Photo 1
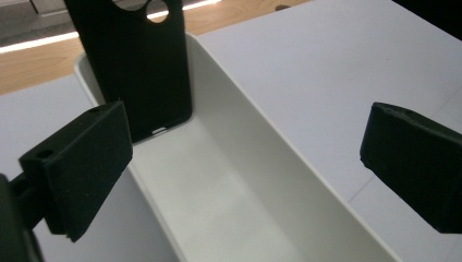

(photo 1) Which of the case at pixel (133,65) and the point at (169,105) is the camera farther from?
My answer is the point at (169,105).
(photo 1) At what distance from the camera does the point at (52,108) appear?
Roughly 24.9cm.
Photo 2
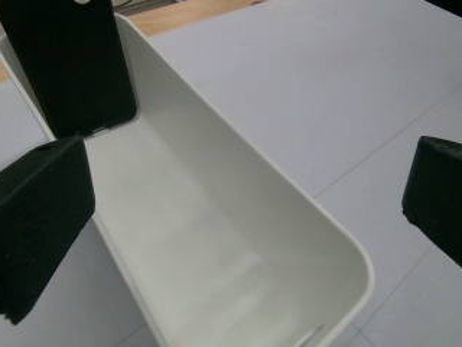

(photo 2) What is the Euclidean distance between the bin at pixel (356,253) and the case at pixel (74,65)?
~24.7cm
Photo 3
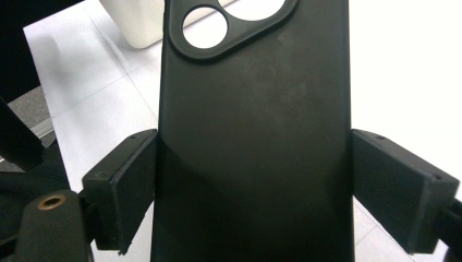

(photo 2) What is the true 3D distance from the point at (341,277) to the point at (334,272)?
Just about 0.6cm.
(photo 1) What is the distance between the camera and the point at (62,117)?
Estimated at 24.5cm.
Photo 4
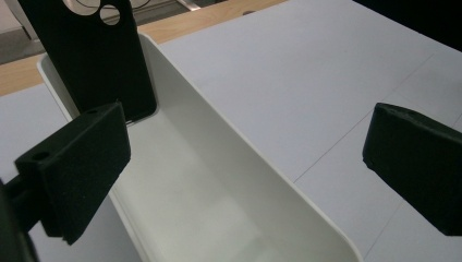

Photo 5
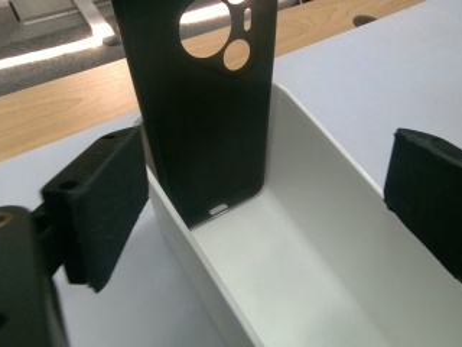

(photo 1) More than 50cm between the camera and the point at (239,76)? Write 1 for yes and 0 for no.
0
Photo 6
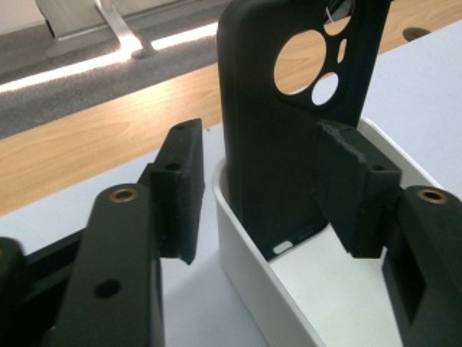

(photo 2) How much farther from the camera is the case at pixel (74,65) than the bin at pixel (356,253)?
Around 10.4cm, I think.
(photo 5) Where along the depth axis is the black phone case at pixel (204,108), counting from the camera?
Roughly 17.2cm from the viewpoint.
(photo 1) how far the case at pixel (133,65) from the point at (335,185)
approx 22.8cm
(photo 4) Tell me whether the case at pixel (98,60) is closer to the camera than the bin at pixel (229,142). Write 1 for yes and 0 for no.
0
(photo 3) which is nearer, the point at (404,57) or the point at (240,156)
The point at (240,156) is closer to the camera.
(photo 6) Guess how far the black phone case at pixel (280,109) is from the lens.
About 13.8cm from the camera.
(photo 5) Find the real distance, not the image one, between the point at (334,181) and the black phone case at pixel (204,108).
~8.4cm
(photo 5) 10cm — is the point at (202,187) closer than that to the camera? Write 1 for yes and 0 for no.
0
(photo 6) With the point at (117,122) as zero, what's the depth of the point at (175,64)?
Around 106.2cm deeper.
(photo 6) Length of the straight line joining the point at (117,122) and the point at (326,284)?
It comes to 24.0cm.
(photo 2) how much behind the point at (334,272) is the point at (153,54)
I'd say 6.4cm.
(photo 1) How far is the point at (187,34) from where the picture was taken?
Estimated at 20.3cm.
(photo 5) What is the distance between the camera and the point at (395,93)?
Roughly 33.9cm.
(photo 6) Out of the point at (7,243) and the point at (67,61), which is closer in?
The point at (7,243), it seems.
